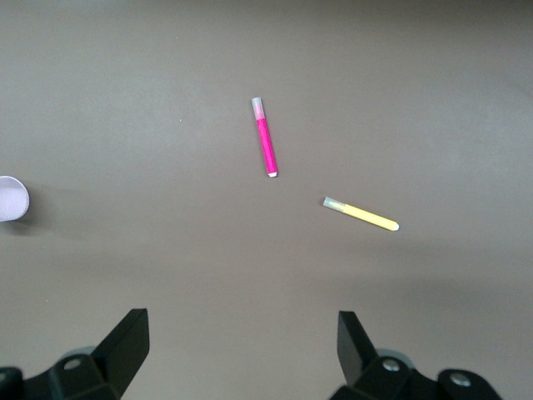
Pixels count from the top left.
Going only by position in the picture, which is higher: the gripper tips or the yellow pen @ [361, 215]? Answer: the yellow pen @ [361, 215]
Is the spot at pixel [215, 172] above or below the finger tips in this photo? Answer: above
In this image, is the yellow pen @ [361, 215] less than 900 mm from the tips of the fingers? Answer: yes
